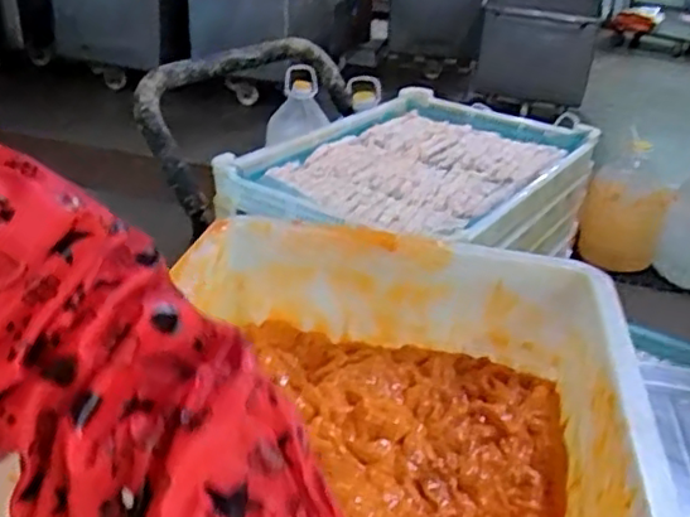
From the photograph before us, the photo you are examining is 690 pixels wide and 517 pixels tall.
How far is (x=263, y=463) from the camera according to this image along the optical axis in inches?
10.53

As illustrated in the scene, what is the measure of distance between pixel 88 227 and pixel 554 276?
19.35 inches

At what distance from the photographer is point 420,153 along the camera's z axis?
1.233 metres

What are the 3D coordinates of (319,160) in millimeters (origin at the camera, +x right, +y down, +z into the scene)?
(-40, -157, 1185)

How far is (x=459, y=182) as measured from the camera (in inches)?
44.98

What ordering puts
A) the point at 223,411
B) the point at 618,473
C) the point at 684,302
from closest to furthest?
the point at 223,411
the point at 618,473
the point at 684,302

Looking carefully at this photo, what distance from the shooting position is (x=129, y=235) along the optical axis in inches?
13.77

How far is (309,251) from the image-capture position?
2.398 feet

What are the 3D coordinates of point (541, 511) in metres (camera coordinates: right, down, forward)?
(0.157, 0.202, 0.590)

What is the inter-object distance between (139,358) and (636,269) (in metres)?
2.694

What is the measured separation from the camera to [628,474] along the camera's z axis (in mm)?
462

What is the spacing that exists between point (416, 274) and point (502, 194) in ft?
1.520

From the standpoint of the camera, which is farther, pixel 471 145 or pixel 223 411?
pixel 471 145

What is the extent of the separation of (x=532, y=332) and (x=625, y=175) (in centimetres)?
219.5

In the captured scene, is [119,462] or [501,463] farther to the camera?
[501,463]

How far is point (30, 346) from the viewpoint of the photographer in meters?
0.297

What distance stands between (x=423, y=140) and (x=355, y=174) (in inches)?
7.59

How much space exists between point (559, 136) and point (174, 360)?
115.0cm

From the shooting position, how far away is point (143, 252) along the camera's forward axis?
0.349 meters

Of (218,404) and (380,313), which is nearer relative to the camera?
(218,404)

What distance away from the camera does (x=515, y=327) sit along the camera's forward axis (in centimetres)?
72.7

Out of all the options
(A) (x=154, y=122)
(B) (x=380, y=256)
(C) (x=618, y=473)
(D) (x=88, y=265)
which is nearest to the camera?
(D) (x=88, y=265)

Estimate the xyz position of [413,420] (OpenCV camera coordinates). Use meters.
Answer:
(0.061, 0.145, 0.663)
